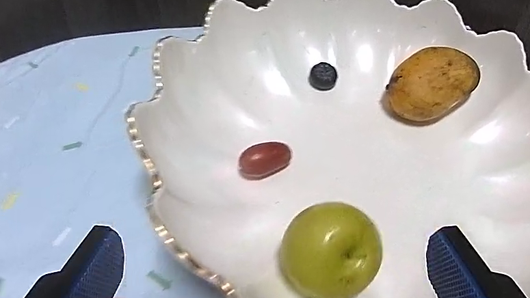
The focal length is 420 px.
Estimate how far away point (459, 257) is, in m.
0.09
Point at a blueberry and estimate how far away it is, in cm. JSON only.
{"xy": [323, 75], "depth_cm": 31.3}
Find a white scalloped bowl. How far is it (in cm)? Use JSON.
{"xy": [505, 168], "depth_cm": 26.2}
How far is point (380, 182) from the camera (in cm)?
26.0
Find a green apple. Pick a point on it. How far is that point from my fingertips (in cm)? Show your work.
Where the fingertips would meet: at (274, 224), depth ≈ 13.1 cm
Green apple: at (331, 251), depth ≈ 18.7 cm
Forward = object depth − fingertip depth = 18.7 − 13.1 = 5.6 cm
Right of the fingertips ≈ 2.6 cm
Down from the fingertips ≈ 2.9 cm
Distance = √(forward² + right² + down²) = √(5.6² + 2.6² + 2.9²) = 6.8 cm
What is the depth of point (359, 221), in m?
0.20
